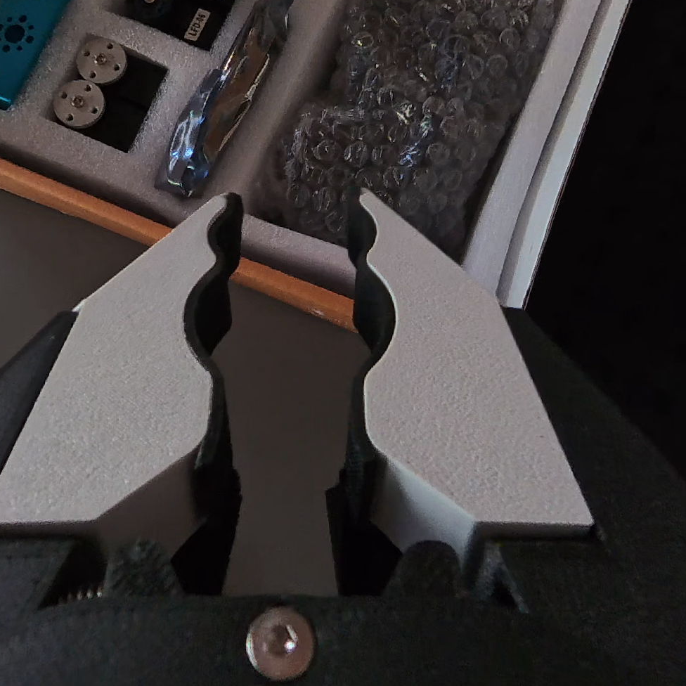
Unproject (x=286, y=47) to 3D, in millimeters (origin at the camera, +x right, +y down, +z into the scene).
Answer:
(-23, -121, 209)

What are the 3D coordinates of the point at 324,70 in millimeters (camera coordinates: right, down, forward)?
(-8, -115, 219)

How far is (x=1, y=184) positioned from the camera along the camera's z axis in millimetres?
225

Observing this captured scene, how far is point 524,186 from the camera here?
20.6cm

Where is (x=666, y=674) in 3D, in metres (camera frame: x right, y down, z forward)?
(0.029, 0.028, 0.060)

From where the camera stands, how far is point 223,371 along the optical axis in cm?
27.0

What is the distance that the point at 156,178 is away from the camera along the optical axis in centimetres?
20.4

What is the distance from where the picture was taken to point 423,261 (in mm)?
106

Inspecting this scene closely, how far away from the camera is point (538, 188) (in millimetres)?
209

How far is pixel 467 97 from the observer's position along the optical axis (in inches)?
8.21

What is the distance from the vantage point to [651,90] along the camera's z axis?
0.858 ft

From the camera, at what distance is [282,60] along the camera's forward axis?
20.8cm

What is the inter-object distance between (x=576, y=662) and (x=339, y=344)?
21.9 centimetres
